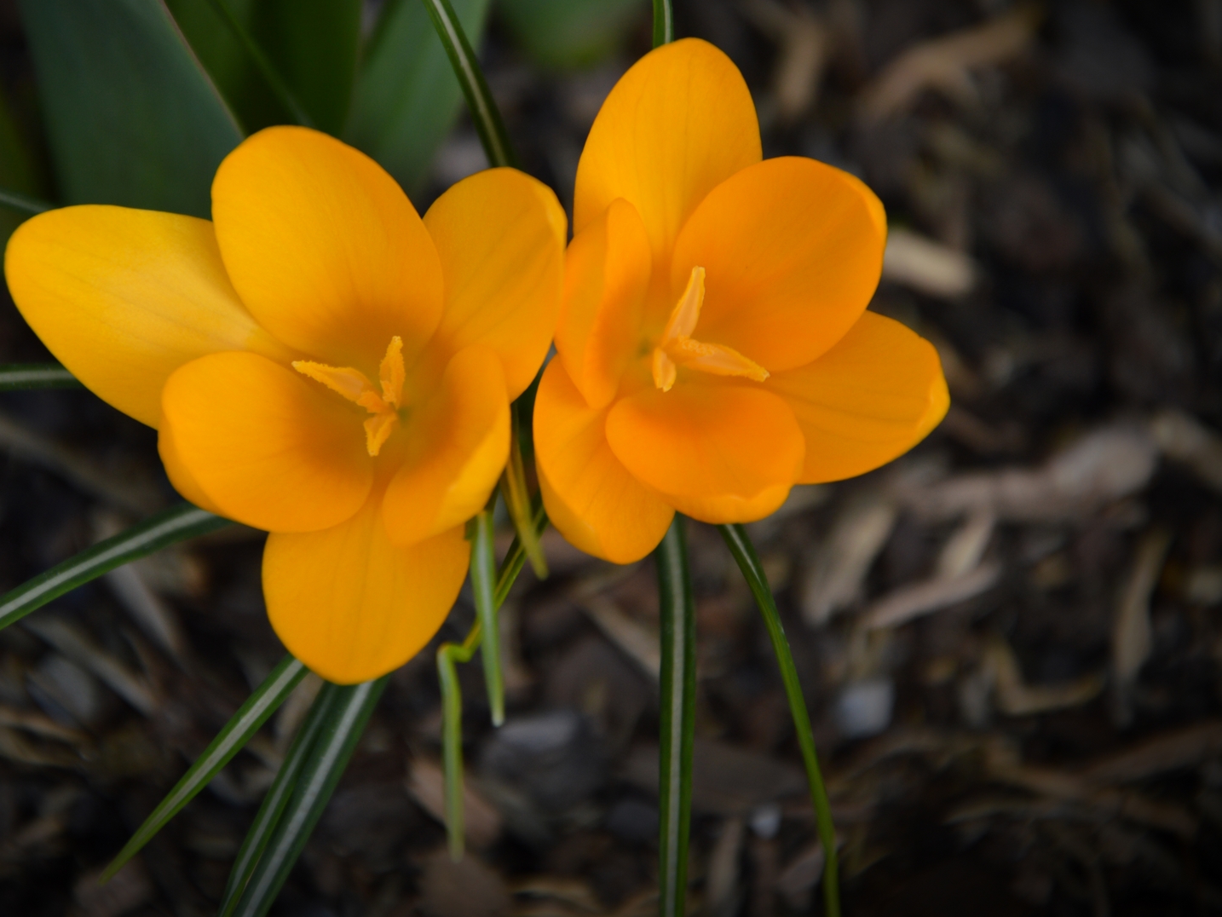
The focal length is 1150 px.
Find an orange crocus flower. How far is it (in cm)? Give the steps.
Location: (316, 367)
Opposite edges: (144, 210), (464, 573)
Span in pixels = √((464 - 144)² + (573 - 210)²) = 484 px
True span ≈ 5.3 cm
Depth = focal length · true span / span in pixels = 1150 · 5.3 / 484 = 12.6 cm
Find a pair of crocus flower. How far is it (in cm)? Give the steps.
Location: (458, 321)
Opposite edges: (85, 381), (923, 342)
Span in pixels = √((923 - 85)² + (381 - 342)²) = 839 px
True span ≈ 9.2 cm
Depth = focal length · true span / span in pixels = 1150 · 9.2 / 839 = 12.6 cm
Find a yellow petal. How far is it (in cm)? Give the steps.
Location: (128, 299)
Opposite edges: (10, 250), (281, 354)
Span in pixels = √((281 - 10)² + (354 - 250)²) = 290 px
True span ≈ 3.2 cm
Depth = focal length · true span / span in pixels = 1150 · 3.2 / 290 = 12.7 cm
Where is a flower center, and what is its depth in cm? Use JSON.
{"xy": [692, 348], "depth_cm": 12.9}
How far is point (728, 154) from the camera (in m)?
0.13
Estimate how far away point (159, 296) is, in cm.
12.7
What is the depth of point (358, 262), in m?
0.13
